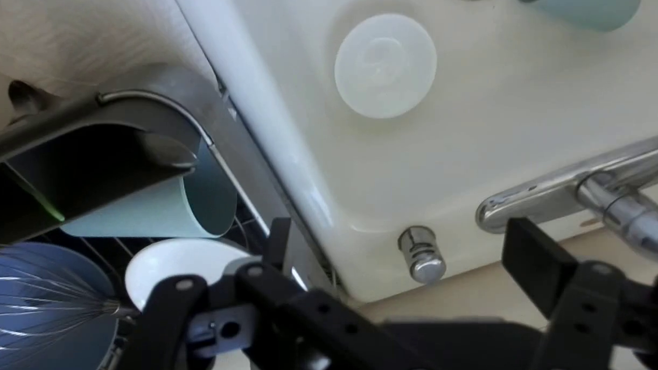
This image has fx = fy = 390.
The dish rack at x=172, y=85 has a depth from the camera of 27.8 centimeters.
The picture puts the sink at x=490, y=118 at a depth of 59.3 centimeters.
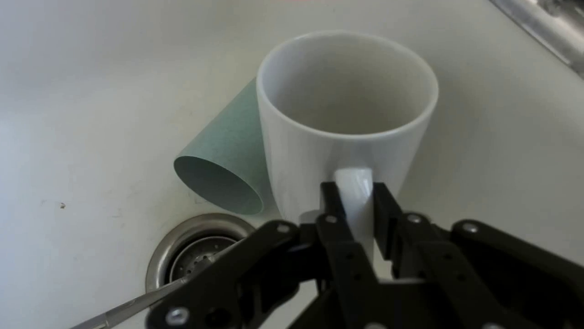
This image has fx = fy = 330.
The spot at x=557, y=38 has a depth from the camera of 17.3 centimeters.
The picture puts the spot at x=225, y=74 at a depth of 39.6 centimeters.
